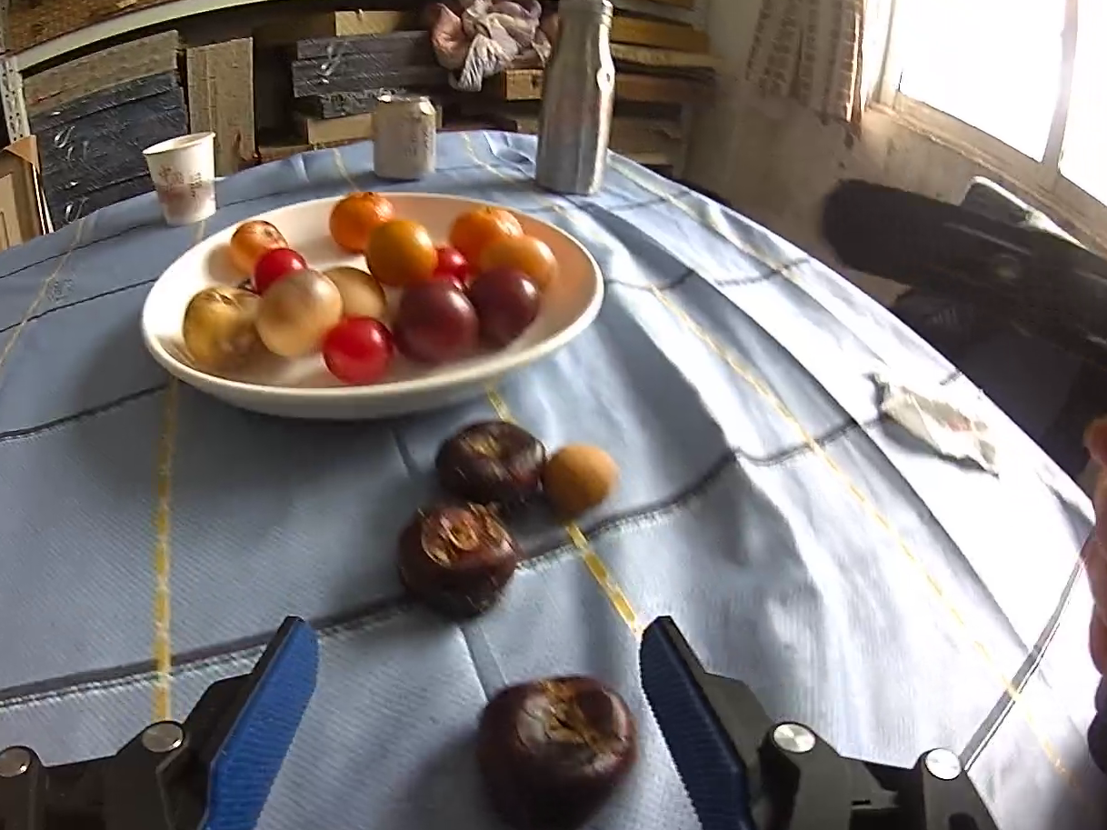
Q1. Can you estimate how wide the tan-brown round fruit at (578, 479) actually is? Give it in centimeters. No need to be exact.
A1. 3

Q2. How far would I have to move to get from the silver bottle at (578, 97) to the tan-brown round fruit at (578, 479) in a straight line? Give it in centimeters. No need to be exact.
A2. 43

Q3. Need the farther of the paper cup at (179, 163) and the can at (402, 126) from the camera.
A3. can

